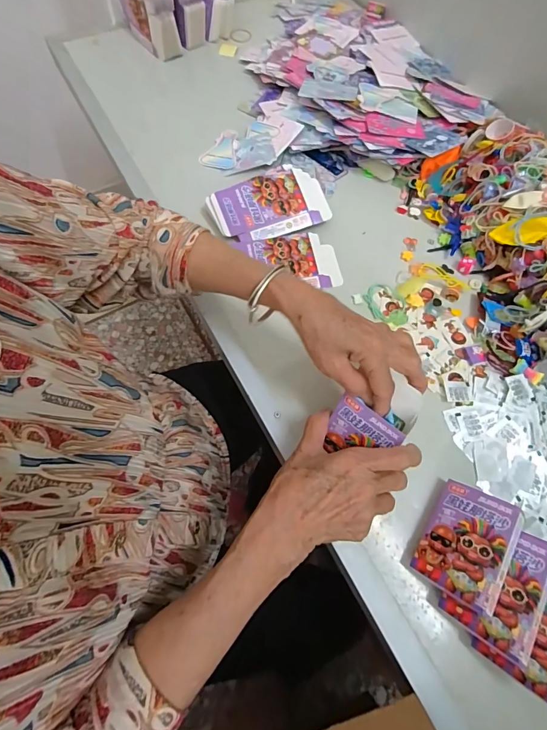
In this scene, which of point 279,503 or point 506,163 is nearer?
point 279,503

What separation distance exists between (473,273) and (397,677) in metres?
0.449

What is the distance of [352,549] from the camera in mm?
373

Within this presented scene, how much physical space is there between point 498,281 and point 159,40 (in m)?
0.698

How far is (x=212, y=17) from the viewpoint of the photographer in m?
0.632

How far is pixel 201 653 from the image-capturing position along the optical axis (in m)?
0.291

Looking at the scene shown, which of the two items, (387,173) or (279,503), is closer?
(279,503)

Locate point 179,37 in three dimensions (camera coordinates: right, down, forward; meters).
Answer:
(-0.169, -0.591, 0.614)

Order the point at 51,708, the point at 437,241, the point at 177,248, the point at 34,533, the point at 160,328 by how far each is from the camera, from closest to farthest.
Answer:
the point at 34,533, the point at 51,708, the point at 177,248, the point at 437,241, the point at 160,328

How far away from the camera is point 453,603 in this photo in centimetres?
33.5

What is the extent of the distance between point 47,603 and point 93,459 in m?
0.082

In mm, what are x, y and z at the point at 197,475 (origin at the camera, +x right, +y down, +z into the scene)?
(-81, 117, 420)

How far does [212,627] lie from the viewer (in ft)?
0.956

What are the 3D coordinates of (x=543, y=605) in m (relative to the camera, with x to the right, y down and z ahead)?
(0.216, 0.189, 0.306)

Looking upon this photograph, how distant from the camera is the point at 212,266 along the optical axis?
0.337 metres

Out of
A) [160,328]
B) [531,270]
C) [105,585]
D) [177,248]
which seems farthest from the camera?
[160,328]

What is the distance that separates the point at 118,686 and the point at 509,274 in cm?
55.8

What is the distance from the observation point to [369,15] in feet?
2.260

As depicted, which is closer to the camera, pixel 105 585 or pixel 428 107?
pixel 105 585

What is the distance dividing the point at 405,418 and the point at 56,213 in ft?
1.050

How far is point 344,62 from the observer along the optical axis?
617mm

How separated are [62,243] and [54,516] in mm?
181

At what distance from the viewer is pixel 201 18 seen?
607mm
